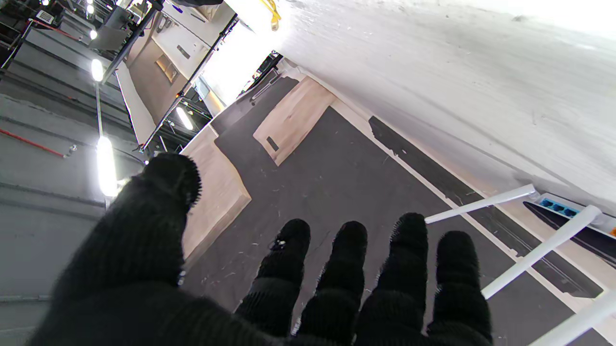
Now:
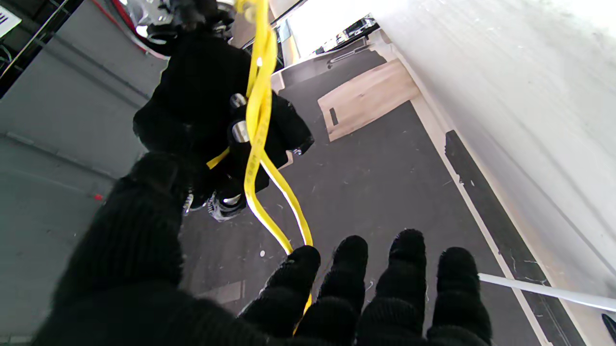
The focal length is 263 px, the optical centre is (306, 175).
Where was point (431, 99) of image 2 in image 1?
[345, 97]
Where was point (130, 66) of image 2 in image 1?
[55, 174]
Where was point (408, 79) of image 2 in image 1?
[321, 89]
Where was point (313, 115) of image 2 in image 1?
[254, 150]
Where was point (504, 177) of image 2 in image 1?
[421, 135]
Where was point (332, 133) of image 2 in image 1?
[277, 158]
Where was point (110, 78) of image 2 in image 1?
[36, 193]
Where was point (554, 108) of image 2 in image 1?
[412, 67]
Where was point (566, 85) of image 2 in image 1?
[408, 47]
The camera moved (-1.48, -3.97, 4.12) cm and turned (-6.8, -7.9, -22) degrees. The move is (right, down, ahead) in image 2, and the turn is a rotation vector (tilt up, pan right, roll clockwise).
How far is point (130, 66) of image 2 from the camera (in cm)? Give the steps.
Match in image 1: (55, 174)
Lens distortion: small
Corrected for the turn = (55, 174) rotated by (6.8, 7.9, 22) degrees = (133, 65)
Shift in x = 133 - 130 = 3 px, too small to triangulate
Depth: about 355.9 cm
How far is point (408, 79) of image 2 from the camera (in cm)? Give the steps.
Match in image 1: (321, 89)
Lens distortion: small
Corrected for the turn = (321, 89) rotated by (6.8, 7.9, 22) degrees = (399, 71)
Shift in x = 399 - 408 = -9 px, too small to triangulate
Depth: about 82.1 cm
